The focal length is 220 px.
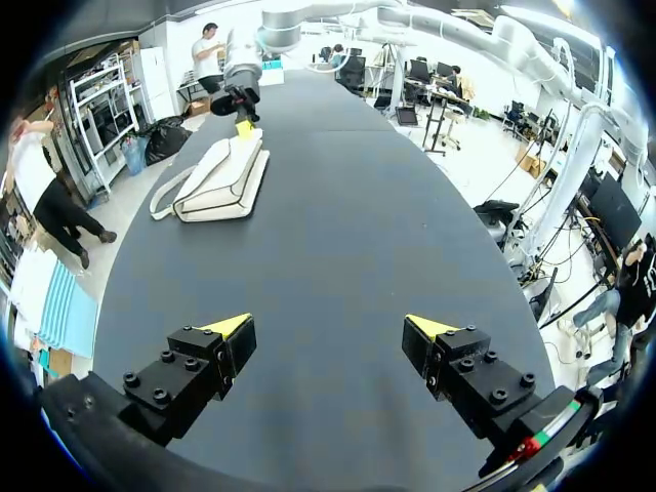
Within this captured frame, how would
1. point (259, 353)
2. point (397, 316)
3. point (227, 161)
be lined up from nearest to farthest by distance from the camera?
point (259, 353), point (397, 316), point (227, 161)

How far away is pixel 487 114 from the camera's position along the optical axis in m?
3.70

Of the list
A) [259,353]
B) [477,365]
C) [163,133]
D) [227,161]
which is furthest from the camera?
[163,133]

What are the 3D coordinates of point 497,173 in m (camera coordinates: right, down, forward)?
(2.185, -0.905, 2.052)

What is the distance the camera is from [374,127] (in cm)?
58.3

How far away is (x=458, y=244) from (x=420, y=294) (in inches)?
4.77

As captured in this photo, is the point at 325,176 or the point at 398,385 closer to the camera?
the point at 398,385

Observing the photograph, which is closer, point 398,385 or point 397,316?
point 398,385

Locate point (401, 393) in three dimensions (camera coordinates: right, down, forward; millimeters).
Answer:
(75, 152, 174)

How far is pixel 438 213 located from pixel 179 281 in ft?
1.38

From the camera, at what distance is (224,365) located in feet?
0.24

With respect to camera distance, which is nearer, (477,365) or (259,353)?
(477,365)

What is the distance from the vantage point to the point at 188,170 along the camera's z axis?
432 mm

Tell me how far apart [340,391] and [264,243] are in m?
0.21

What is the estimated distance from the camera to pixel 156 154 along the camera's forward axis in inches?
83.03

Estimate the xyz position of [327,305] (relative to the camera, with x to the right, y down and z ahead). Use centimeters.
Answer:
(0.0, 7.0, 23.8)

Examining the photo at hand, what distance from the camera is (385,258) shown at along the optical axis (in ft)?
0.92

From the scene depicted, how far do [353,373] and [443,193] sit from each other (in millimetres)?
361

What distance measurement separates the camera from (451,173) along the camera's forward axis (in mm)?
1897

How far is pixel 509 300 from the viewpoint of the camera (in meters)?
0.23

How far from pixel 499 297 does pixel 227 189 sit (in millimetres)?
430

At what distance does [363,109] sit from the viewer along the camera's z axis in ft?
2.38

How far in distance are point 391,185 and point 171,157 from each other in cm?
312.0
